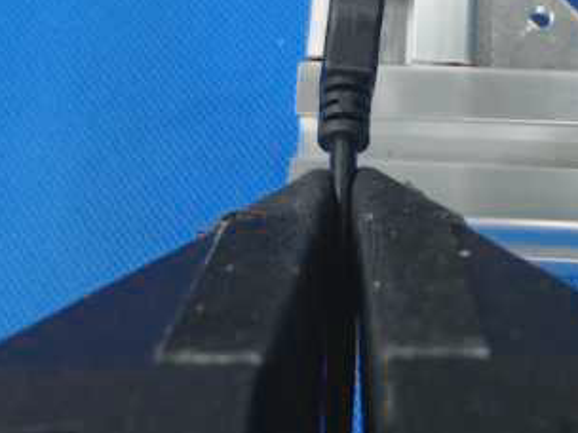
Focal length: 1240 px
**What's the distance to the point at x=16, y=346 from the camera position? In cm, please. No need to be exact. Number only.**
8

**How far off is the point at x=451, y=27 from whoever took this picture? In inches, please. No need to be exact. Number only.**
9

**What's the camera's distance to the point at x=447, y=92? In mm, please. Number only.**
217

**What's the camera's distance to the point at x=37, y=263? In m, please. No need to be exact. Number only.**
0.24

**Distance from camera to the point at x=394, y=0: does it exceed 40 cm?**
No.

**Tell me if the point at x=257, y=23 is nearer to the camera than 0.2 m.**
No.

